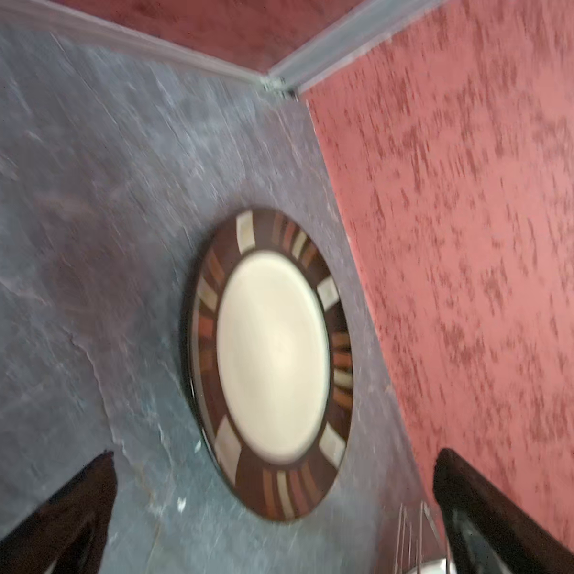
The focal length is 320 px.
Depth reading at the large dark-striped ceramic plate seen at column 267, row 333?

The depth is 25.9 centimeters.

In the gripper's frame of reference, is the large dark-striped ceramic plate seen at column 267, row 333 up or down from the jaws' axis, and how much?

You'd move 6.1 centimeters down.

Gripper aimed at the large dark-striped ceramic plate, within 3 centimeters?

Nope

